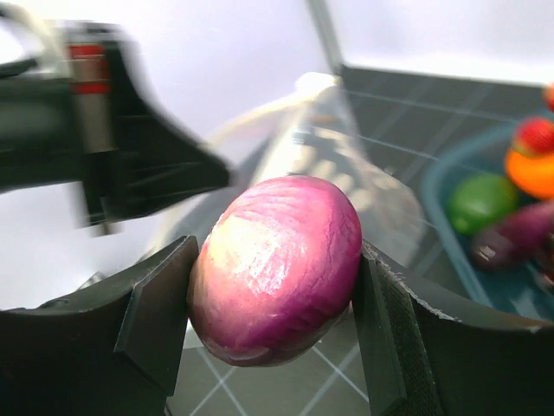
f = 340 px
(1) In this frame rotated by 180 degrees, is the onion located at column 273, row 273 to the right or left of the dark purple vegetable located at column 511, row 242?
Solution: right
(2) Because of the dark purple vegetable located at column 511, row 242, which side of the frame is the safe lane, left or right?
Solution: left
